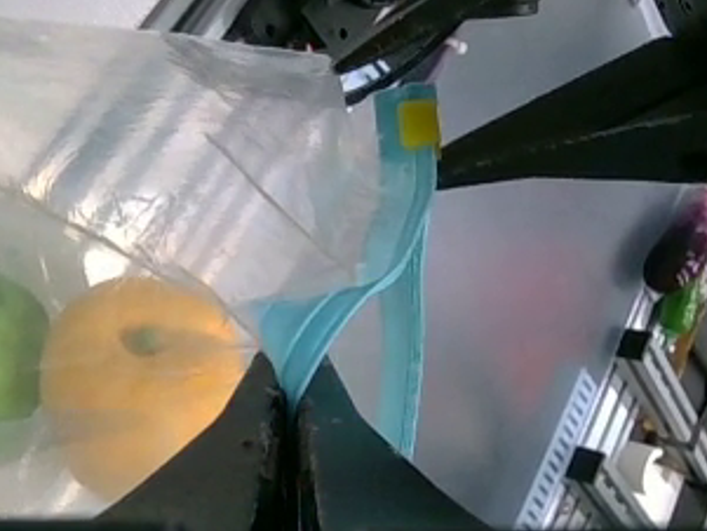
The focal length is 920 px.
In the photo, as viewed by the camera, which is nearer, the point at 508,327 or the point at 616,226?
the point at 508,327

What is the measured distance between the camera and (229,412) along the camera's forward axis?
11.1 cm

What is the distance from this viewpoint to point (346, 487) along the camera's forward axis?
88mm

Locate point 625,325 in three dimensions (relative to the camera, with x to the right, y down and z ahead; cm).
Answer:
(24.3, 5.3, 83.7)

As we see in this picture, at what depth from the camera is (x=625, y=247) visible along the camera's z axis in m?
0.824

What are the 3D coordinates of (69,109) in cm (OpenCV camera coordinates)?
(-12.0, -6.6, 37.9)

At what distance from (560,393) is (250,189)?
408 mm

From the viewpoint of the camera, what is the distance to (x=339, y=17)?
0.510 m

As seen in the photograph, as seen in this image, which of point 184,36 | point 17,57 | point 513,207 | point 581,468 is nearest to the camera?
point 17,57

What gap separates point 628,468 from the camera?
2.785 ft

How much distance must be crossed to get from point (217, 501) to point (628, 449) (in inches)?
32.64

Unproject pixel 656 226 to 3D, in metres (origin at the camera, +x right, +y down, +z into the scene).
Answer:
(0.279, -0.036, 0.865)

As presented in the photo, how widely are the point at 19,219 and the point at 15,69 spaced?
0.066 m

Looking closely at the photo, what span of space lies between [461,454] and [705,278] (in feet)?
1.194

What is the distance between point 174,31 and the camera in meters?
0.442

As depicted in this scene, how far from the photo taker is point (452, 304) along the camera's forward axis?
0.634 m

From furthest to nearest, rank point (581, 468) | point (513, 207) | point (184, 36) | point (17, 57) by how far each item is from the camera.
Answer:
point (581, 468)
point (513, 207)
point (184, 36)
point (17, 57)

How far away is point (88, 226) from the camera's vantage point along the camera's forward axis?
37.0cm

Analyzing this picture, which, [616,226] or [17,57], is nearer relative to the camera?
[17,57]

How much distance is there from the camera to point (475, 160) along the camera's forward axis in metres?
0.222

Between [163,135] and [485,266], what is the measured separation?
313 millimetres
